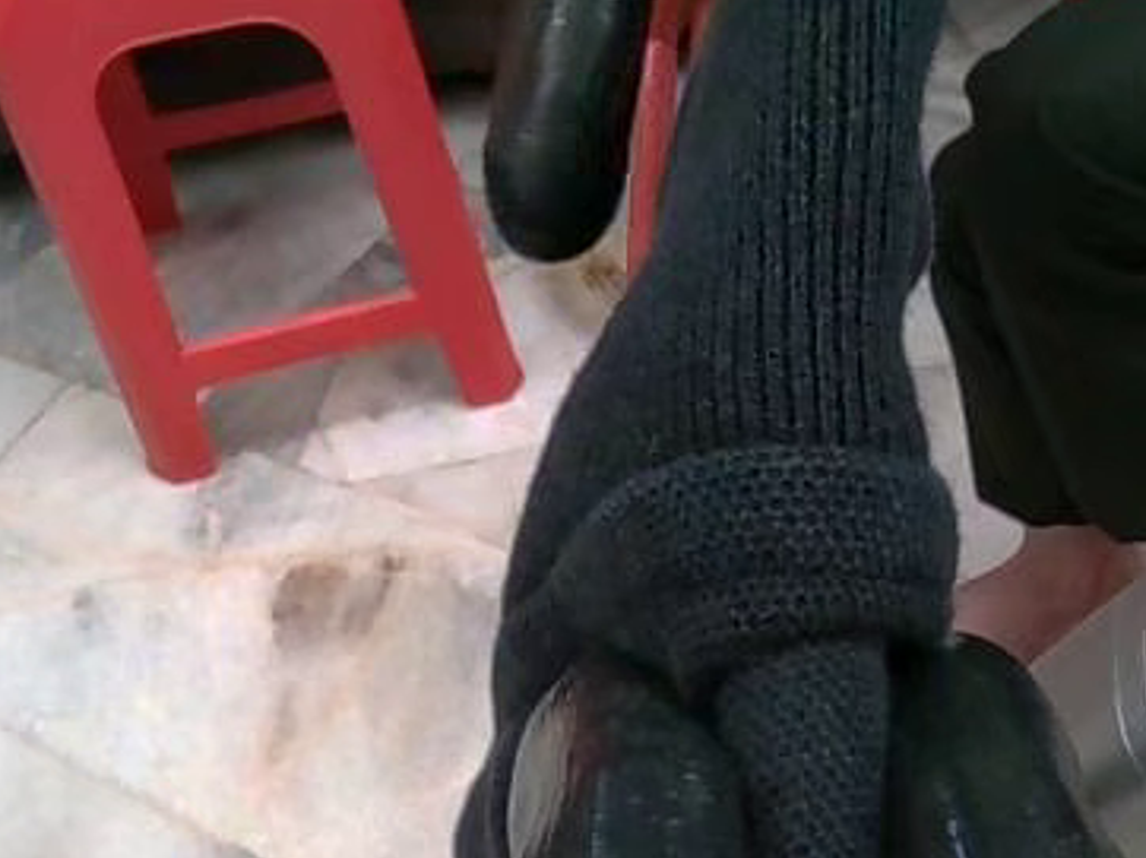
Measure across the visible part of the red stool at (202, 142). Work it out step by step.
Real size ≈ 29.7 cm
Edges: (39, 195), (422, 72)
Size in pixels = √((422 - 39)² + (195 - 72)²) = 402 px
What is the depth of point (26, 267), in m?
1.275
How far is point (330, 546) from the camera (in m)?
1.082
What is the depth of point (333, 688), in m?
1.005
